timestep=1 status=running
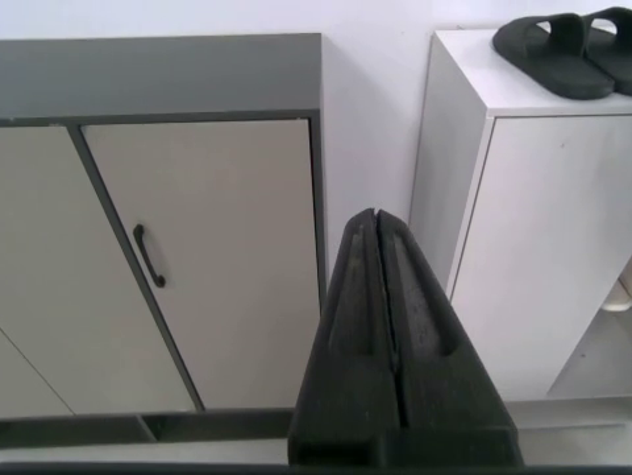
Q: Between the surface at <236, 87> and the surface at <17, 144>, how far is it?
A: 0.228 metres
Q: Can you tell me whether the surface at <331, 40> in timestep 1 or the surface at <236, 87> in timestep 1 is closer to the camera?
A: the surface at <236, 87> in timestep 1
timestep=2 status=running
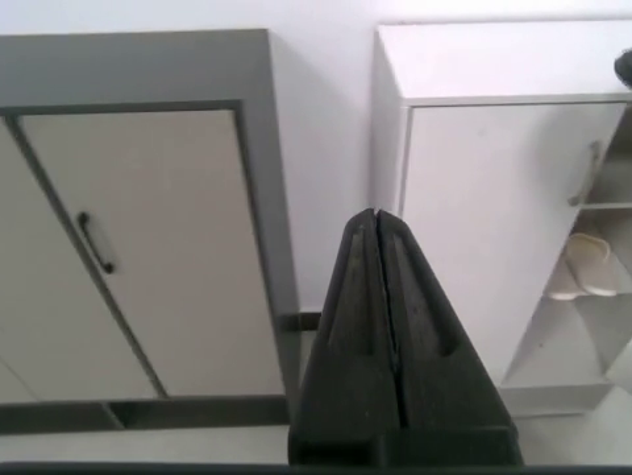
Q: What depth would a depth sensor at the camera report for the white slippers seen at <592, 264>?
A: 0.780 metres
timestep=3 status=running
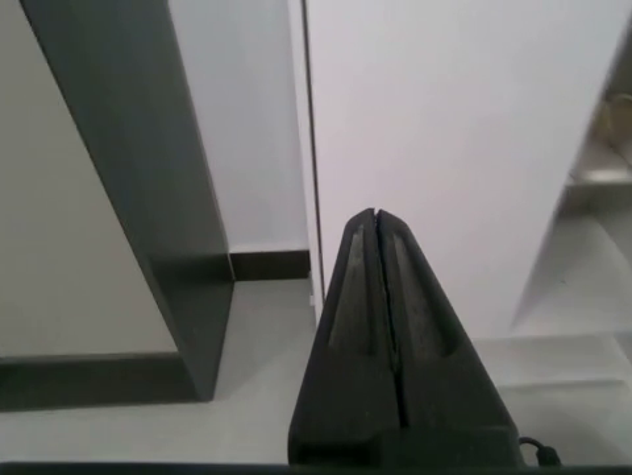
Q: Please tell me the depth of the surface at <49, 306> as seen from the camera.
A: 0.513 metres
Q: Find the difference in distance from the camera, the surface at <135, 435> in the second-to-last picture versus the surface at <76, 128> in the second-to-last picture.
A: 0.481 metres
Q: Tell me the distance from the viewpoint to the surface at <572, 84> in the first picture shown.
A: 0.432 metres
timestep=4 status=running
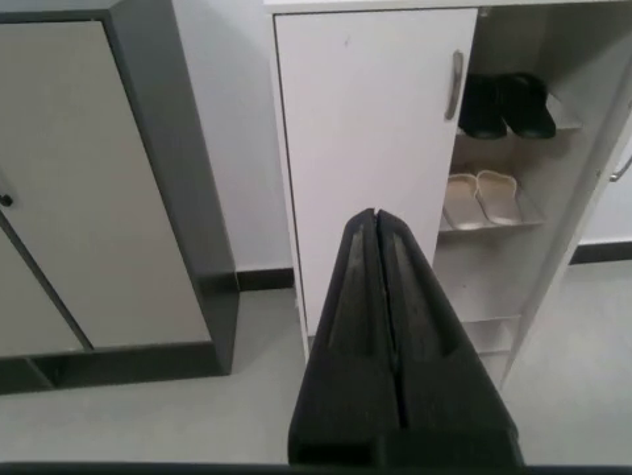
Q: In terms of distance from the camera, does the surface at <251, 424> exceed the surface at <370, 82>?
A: yes
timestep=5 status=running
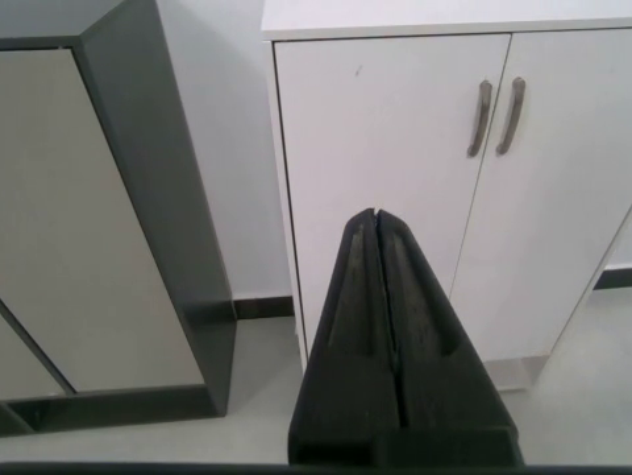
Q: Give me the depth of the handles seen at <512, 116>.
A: 0.478 metres
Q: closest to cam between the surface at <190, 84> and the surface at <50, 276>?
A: the surface at <50, 276>
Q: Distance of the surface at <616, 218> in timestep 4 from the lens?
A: 1.107 metres
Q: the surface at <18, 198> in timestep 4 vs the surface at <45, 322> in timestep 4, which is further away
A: the surface at <45, 322> in timestep 4
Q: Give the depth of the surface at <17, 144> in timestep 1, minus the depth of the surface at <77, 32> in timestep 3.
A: 0.107 metres
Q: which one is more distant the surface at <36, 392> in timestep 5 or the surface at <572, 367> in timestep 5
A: the surface at <572, 367> in timestep 5
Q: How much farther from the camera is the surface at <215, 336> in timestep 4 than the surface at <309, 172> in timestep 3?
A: 0.500 metres
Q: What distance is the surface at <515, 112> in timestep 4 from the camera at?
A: 0.676 metres
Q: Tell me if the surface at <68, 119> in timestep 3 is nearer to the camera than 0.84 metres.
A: yes
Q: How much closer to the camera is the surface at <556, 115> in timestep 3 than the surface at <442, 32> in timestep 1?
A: 0.269 metres
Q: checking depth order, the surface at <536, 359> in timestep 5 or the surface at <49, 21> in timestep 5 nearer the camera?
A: the surface at <49, 21> in timestep 5
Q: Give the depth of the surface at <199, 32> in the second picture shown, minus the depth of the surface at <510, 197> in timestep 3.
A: 0.250 metres
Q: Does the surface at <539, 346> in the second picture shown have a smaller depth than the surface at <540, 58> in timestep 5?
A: no
